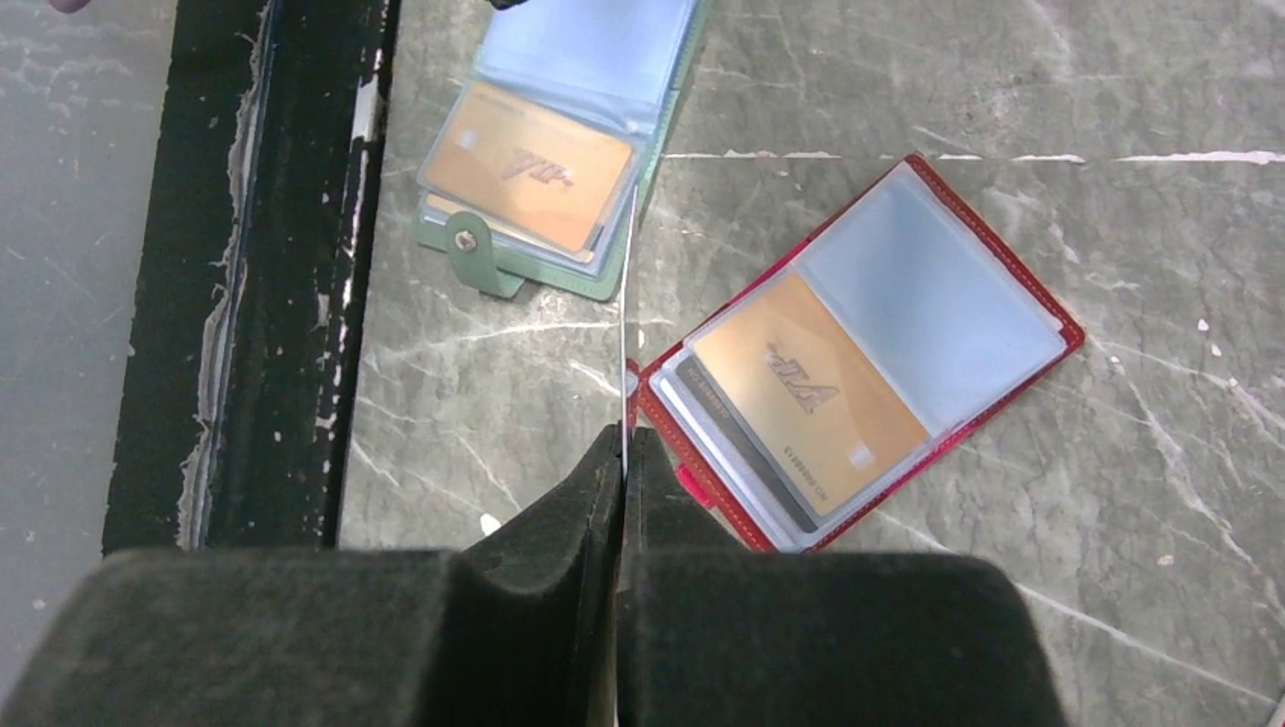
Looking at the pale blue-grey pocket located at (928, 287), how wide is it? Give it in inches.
2.4 in
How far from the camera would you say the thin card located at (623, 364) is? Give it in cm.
28.8 cm
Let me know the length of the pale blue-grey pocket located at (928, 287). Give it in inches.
3.7 in
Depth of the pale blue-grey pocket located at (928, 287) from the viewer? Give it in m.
0.262 m
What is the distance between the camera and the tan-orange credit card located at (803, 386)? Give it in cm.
26.5 cm
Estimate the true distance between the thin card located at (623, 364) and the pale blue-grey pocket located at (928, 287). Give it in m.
0.129 m
